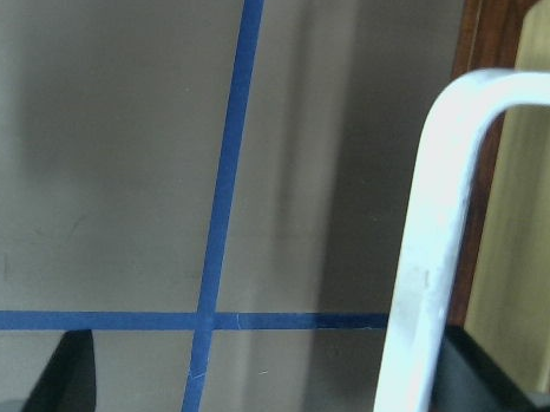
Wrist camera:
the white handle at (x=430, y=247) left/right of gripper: right
